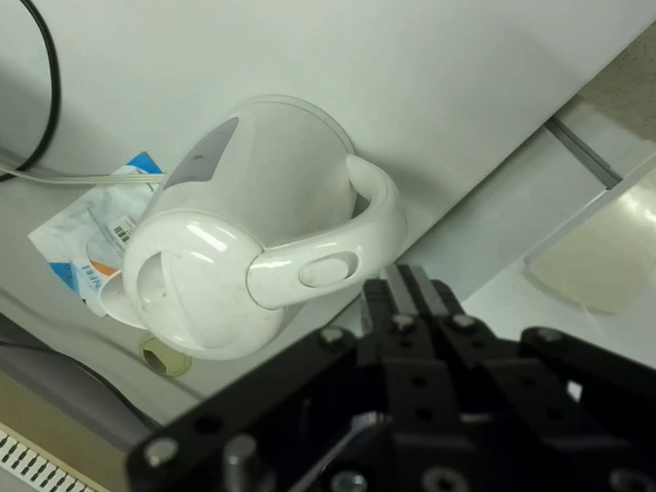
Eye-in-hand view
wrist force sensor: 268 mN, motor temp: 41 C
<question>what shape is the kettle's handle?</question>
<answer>Curved loop</answer>
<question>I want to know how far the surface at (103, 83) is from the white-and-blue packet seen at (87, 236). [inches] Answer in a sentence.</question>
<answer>My estimate is 7 in.</answer>
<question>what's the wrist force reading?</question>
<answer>268 mN</answer>
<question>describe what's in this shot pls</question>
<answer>A white electric kettle sits on a pale surface beside a plastic packet and some cords, with a black gripper at the bottom of the frame.</answer>
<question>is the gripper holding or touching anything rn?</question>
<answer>Not clear, maybe near the kettle handle</answer>
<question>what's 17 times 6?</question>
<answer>17 times 6 is 102.</answer>
